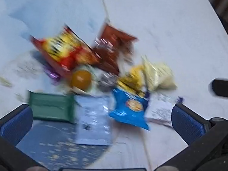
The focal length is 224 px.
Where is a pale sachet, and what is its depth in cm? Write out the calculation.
Pixel: (94, 121)
Edges: (93, 96), (93, 145)
Size in the image = 145 − 96 = 49 px
True size ≈ 8.6 cm
Depth = focal length × true size / size in the image = 224 × 8.6 / 49 = 39.3 cm
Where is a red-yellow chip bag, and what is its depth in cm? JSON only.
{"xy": [63, 48], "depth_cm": 38.2}
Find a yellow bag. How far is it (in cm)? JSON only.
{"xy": [157, 76], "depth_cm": 39.6}
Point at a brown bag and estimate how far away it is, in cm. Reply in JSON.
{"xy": [113, 48], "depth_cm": 41.3}
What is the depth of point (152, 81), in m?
0.394
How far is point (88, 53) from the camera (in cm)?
41.3
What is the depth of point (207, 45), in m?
0.508
